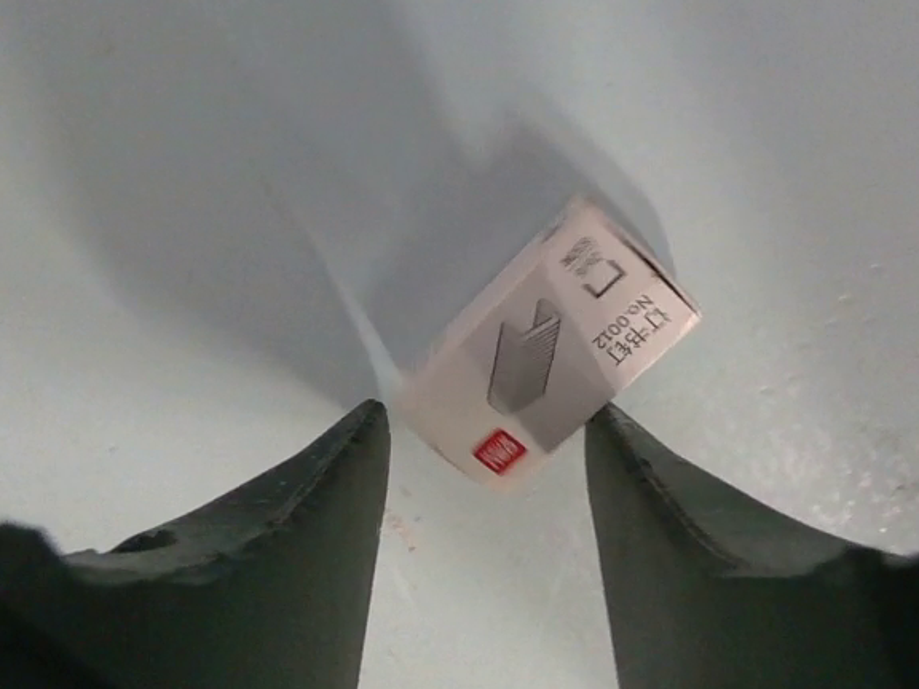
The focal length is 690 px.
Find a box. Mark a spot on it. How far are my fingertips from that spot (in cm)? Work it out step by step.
Where the fingertips would meet: pixel (484, 418), depth ~ 14.9 cm
Box: pixel (583, 311), depth ~ 13.3 cm
Ahead = object depth - fingertip depth = 13.3 - 14.9 = -1.6 cm
Right of the fingertips ~ 1.9 cm
Down from the fingertips ~ -2.3 cm
Total distance = sqrt(ahead**2 + right**2 + down**2) = sqrt((-1.6)**2 + 1.9**2 + (-2.3)**2) = 3.4 cm
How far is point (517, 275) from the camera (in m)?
0.134
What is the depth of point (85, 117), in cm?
12.8
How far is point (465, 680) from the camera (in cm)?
18.2
